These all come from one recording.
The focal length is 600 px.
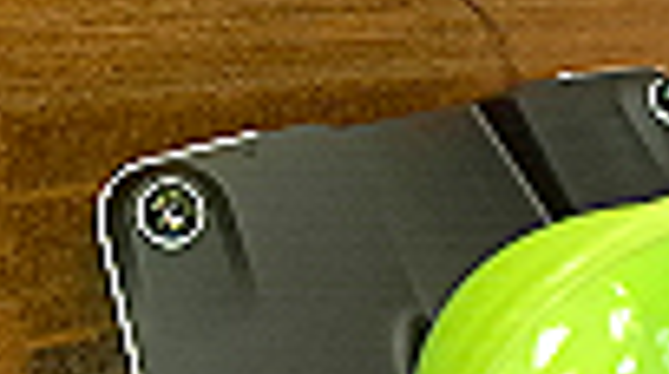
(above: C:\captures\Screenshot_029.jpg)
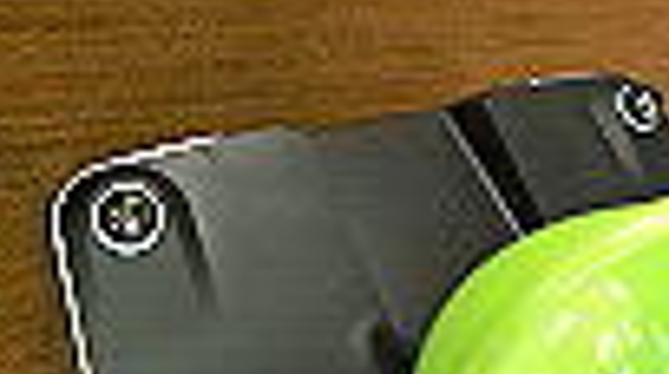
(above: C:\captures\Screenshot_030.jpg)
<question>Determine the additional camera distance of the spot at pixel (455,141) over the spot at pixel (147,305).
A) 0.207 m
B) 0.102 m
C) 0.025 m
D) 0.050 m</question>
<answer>A</answer>
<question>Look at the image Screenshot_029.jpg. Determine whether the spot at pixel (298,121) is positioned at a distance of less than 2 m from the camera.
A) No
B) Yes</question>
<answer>B</answer>
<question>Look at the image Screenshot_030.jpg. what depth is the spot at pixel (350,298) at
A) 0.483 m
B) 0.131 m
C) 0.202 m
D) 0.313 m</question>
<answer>A</answer>
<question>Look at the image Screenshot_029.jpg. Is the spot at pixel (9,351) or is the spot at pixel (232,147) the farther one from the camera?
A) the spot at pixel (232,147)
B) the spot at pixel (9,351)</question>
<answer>B</answer>
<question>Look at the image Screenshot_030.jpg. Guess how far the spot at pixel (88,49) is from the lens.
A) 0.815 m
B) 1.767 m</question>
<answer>A</answer>
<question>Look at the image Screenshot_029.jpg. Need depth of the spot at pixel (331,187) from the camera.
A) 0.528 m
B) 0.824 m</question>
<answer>A</answer>
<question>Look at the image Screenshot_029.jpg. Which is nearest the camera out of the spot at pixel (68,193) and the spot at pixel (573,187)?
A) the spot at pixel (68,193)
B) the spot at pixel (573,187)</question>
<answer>B</answer>
